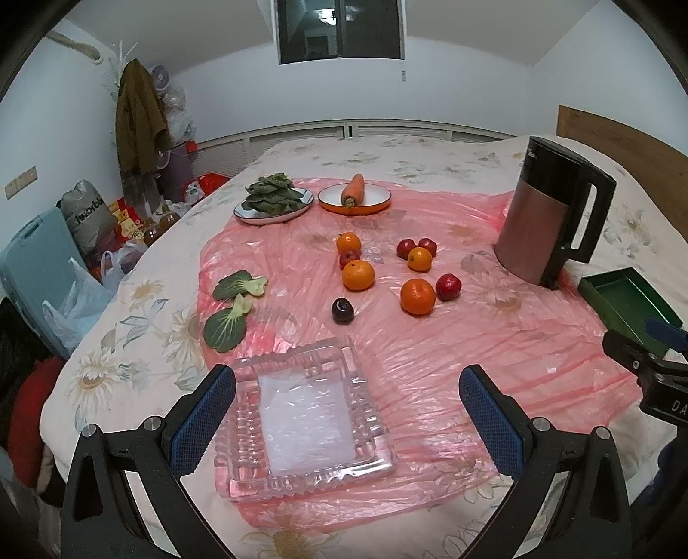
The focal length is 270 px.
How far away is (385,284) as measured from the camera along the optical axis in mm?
370

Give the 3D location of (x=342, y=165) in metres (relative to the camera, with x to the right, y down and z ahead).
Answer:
(-0.009, -0.445, 0.867)

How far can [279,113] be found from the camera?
1676 mm

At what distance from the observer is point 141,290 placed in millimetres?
385

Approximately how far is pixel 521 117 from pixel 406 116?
1.059 m

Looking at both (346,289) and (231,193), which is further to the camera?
(231,193)

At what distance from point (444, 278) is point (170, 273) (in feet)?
1.559

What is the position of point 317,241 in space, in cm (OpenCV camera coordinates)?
(-5.0, -8.7, 45.7)

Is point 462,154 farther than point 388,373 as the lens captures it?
Yes

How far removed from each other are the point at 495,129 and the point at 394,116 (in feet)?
2.906

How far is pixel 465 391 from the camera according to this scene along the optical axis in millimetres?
102

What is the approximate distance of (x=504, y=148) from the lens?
41.02 inches

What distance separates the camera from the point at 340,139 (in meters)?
1.302

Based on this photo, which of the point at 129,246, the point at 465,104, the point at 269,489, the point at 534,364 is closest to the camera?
the point at 269,489

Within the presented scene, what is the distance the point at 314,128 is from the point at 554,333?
2.074 m

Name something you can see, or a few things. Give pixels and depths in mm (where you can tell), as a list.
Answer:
- carrot (354, 196): 534 mm
- clear glass dish (300, 413)
- empty green box lid (623, 301)
- pink plastic sheet (430, 343): 281 mm

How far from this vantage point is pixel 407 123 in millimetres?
1725

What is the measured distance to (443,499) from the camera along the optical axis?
148 mm
